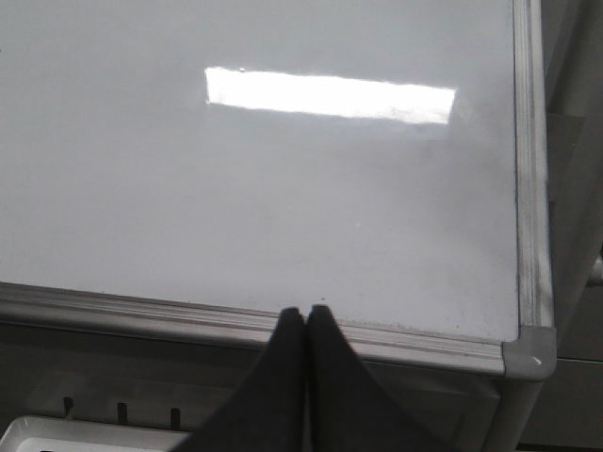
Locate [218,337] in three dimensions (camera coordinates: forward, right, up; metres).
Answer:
(0.260, -0.049, -0.068)

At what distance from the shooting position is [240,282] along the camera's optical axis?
0.887 feet

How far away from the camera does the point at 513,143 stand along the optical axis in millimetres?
302

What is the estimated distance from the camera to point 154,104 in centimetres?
29.6

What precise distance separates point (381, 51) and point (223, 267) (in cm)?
18.0

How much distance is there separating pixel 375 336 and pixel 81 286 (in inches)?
6.69

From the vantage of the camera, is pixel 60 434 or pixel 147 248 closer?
pixel 147 248

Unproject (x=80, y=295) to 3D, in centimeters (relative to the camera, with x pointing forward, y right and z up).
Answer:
(26.4, -12.8, -4.5)

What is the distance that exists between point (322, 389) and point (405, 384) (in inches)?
8.62

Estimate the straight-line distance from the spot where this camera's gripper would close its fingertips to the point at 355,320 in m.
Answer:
0.157

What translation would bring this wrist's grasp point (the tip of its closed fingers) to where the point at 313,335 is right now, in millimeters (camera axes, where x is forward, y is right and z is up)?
(-21, 1, 7)

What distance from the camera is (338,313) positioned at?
269mm

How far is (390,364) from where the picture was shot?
0.261m

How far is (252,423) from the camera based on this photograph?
0.223ft

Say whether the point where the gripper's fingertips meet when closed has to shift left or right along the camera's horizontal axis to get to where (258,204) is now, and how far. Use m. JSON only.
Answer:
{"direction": "left", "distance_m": 0.029}

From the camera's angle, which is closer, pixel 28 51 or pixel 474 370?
pixel 474 370

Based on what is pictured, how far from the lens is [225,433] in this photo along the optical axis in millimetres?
66

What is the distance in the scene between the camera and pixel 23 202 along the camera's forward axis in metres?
0.275

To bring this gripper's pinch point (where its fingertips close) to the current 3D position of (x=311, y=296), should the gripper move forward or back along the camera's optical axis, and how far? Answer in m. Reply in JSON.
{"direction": "forward", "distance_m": 0.153}

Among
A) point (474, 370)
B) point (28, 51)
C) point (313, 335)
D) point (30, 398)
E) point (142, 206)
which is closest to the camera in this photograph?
point (313, 335)

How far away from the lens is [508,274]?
0.915 feet

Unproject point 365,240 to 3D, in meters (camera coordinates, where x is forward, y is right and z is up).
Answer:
(0.281, 0.036, -0.015)

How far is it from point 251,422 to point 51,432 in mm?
364

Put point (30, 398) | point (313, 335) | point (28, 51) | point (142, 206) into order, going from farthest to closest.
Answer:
point (30, 398)
point (28, 51)
point (142, 206)
point (313, 335)

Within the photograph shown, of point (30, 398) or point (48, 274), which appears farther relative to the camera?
point (30, 398)

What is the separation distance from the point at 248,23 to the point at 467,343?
0.247 m

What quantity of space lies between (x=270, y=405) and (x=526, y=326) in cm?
23.7
